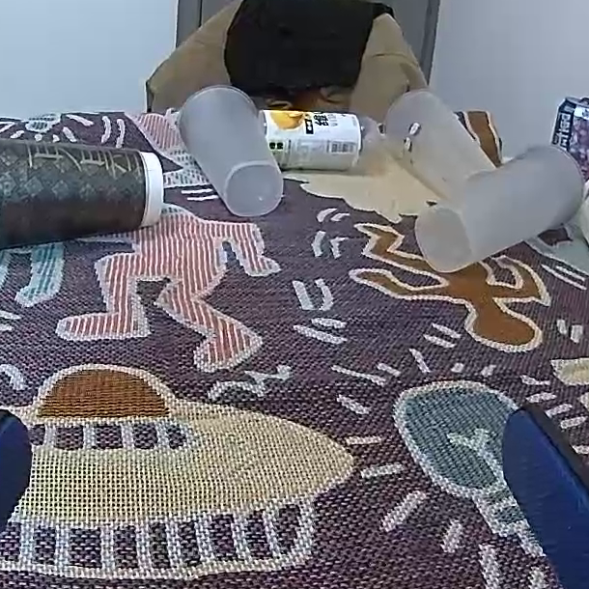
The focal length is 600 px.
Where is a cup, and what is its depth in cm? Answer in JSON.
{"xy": [217, 123], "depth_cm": 56.6}
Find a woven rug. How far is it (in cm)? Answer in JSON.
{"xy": [266, 572], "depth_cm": 21.4}
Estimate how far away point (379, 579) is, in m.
0.212
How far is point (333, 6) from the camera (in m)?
1.131
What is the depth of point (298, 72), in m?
1.138
